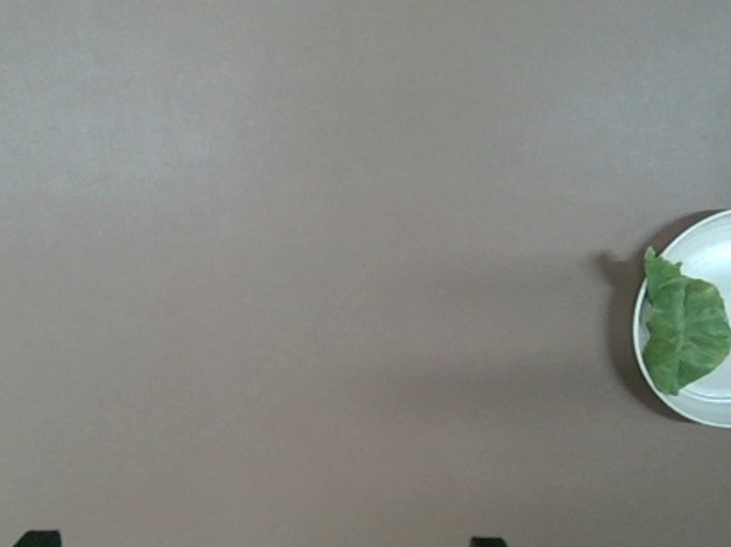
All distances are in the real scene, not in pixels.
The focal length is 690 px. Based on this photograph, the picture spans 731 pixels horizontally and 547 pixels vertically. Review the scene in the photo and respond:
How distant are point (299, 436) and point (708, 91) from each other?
474 mm

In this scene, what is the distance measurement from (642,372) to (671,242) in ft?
0.397

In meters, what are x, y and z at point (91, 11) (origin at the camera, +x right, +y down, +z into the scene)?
(-0.235, -0.225, 0.583)

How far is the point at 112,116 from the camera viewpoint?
1.951 ft

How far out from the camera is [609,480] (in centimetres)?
66.6

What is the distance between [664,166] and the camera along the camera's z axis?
63.3 centimetres

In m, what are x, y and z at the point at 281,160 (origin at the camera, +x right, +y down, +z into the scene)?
(-0.074, -0.099, 0.609)

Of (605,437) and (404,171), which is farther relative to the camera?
(605,437)

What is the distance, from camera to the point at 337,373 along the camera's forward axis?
636mm

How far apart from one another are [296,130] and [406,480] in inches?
13.40

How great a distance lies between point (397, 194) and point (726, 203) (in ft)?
0.961

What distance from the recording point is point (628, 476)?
667mm

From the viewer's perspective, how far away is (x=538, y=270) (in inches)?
25.06

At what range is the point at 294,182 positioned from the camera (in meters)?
0.612

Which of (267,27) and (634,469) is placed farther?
(634,469)

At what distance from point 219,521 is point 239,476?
5.0 centimetres

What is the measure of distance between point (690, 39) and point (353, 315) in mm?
374

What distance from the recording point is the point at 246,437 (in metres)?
0.638

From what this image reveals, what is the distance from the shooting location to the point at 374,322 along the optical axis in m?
0.632

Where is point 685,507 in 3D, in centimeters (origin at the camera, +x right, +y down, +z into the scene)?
(30.7, 22.6, 67.4)
